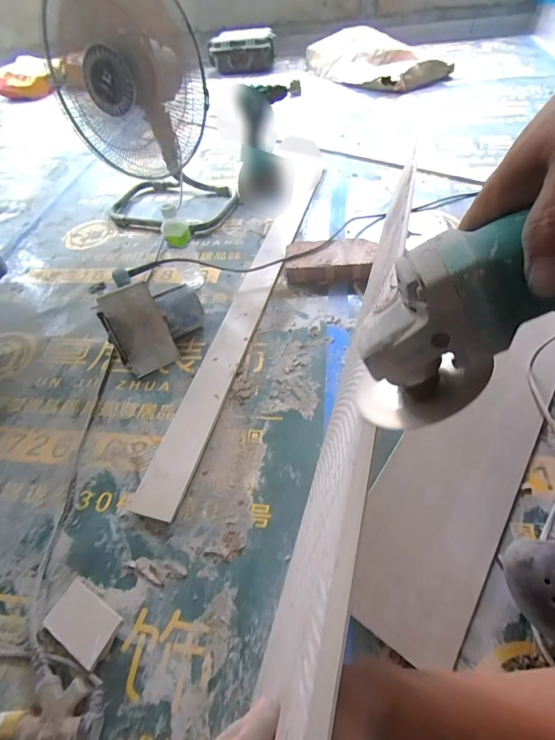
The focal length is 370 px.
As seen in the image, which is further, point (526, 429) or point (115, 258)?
point (115, 258)

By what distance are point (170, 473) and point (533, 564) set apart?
49.7 centimetres

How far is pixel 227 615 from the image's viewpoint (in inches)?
19.08

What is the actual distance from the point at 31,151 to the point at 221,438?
1796mm

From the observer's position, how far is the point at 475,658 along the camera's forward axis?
0.44m

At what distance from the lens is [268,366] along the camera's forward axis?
0.74m

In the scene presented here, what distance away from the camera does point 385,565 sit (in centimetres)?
47.9

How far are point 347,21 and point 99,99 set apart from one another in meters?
2.01

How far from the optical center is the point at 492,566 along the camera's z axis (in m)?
0.49

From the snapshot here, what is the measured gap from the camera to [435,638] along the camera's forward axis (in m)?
0.44

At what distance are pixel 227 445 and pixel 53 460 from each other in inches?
12.14

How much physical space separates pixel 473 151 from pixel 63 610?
160.1 centimetres

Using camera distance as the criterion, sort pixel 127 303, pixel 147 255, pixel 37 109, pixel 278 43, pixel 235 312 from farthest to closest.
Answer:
pixel 278 43, pixel 37 109, pixel 147 255, pixel 235 312, pixel 127 303

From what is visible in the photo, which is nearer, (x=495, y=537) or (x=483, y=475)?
(x=495, y=537)

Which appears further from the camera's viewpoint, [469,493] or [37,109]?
[37,109]

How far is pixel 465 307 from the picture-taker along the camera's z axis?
20.1 cm

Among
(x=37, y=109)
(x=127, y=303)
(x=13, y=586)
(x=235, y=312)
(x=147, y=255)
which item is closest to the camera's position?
(x=13, y=586)

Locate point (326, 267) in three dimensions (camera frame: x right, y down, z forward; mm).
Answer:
(112, -237, 850)

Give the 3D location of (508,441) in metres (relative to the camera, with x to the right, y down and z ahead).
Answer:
(0.370, 0.114, 0.590)

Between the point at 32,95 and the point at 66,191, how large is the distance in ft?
4.09

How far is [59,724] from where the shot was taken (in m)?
0.41

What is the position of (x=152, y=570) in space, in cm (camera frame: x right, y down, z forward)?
(-17.9, 28.7, 52.7)

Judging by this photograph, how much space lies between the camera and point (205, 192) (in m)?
1.19
